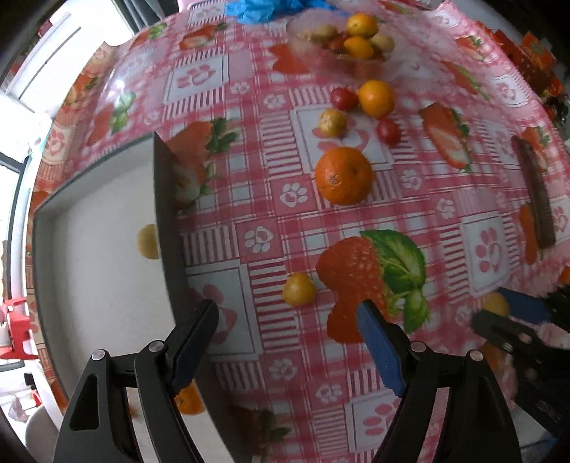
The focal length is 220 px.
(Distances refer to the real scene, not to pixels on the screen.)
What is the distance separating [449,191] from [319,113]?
0.137m

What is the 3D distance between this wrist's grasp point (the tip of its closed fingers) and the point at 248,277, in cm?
3.6

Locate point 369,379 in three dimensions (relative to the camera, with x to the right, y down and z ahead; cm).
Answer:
(6.4, 10.6, 13.8)

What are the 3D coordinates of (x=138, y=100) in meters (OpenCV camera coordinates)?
(-0.184, -0.177, 0.182)

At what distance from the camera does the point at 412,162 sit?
6.34 inches

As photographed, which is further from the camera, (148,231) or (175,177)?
(175,177)

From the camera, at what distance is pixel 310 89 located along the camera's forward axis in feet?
0.569

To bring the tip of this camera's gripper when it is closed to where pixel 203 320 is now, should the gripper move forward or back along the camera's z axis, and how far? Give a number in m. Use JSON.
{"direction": "back", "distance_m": 0.040}

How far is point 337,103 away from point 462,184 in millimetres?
140

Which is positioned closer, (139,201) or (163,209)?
(163,209)

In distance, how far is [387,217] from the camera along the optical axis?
15.5 centimetres

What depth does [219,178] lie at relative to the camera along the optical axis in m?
0.162

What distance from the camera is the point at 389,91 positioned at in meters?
0.138

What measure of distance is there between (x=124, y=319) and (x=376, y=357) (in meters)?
0.192

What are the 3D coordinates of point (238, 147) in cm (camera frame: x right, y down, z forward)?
(-4.0, -7.9, 16.6)

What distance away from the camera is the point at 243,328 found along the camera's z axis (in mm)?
147

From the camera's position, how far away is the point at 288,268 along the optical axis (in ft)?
0.499

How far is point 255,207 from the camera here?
15.8cm

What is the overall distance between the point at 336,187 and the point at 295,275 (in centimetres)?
6.1

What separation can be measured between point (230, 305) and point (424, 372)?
129mm

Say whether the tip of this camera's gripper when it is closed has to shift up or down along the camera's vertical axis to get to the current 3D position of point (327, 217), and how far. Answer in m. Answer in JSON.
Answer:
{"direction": "up", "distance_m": 0.054}

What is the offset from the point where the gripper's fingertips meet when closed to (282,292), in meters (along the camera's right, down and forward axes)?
(-0.003, 0.000, 0.019)

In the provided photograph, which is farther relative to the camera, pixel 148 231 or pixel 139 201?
pixel 139 201

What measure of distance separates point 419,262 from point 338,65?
175mm

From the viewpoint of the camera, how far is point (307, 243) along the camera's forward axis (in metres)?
0.154
